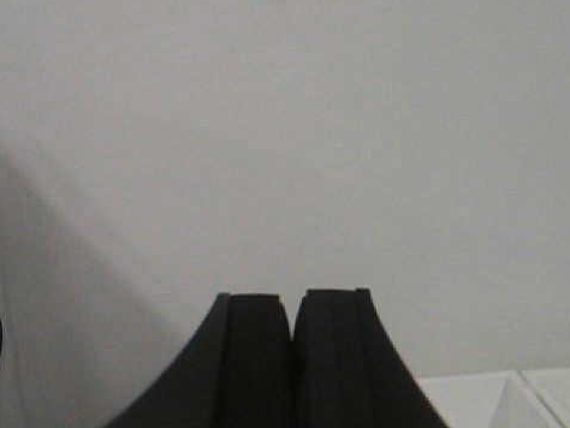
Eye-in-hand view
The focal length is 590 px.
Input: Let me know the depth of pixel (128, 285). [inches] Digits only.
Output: 29.2
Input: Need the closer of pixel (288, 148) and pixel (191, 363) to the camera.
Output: pixel (191, 363)
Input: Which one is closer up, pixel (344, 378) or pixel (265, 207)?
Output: pixel (344, 378)
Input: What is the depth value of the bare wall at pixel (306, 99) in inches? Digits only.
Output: 27.4
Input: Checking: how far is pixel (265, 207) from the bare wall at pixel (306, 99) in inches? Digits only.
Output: 5.5
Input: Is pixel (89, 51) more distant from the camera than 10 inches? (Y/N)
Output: Y
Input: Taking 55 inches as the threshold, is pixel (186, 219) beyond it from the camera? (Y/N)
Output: N
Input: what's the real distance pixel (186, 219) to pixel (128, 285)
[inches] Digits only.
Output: 4.4
